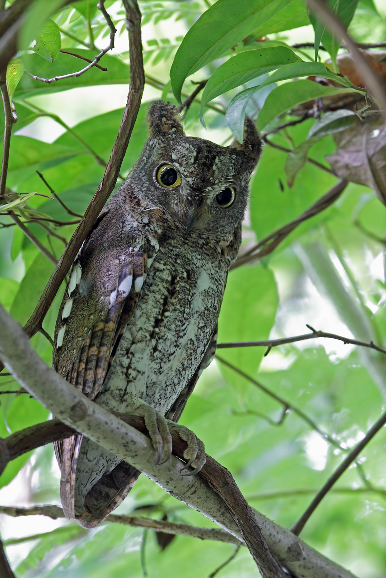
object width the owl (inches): 3
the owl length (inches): 7
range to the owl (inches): 14
